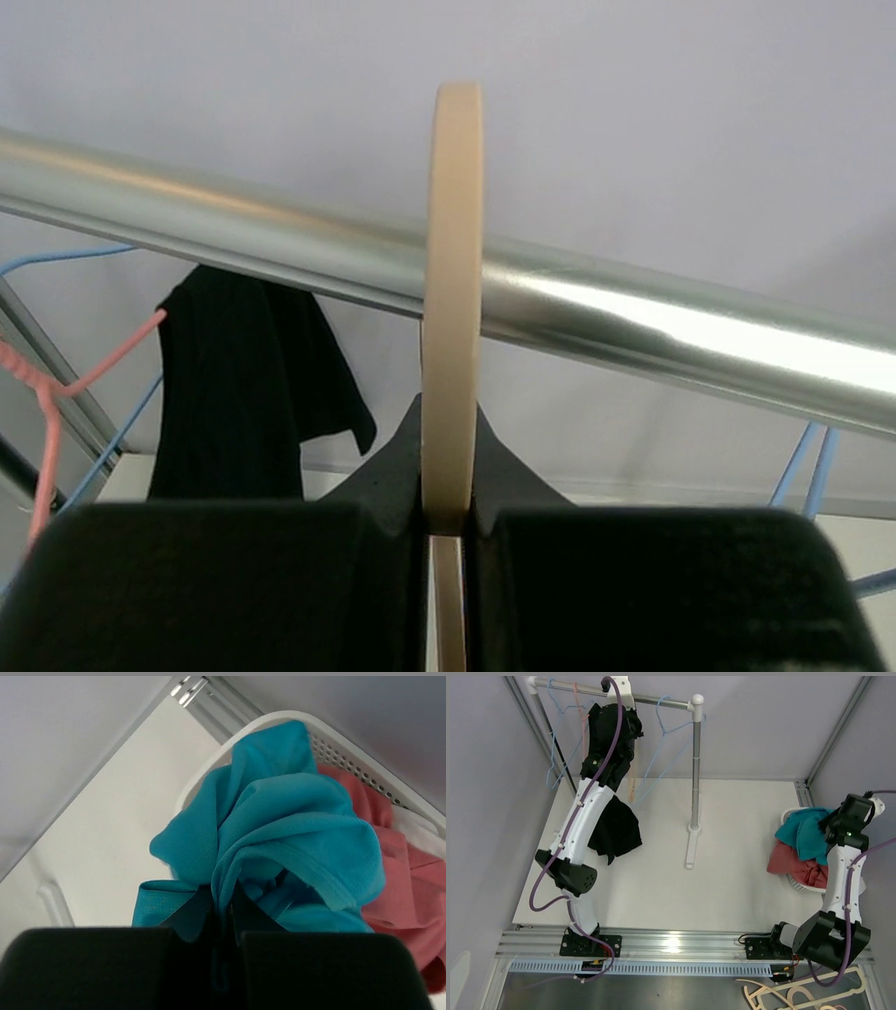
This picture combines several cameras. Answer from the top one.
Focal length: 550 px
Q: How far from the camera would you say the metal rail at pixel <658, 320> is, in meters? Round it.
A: 0.09 m
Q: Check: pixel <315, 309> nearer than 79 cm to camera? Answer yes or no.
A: yes
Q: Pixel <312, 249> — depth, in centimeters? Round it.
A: 10 cm
